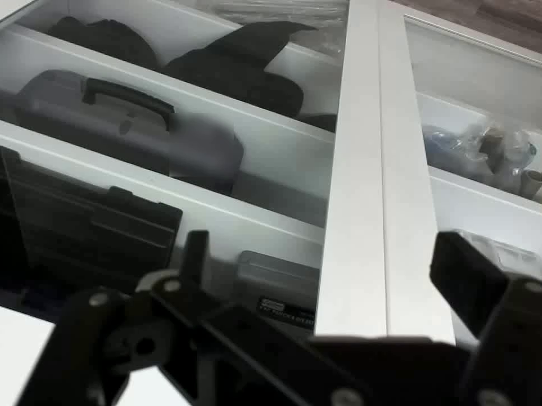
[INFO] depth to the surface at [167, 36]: 84.3 cm.
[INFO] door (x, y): [355, 168]
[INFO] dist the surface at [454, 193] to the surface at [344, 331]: 41.8 cm.
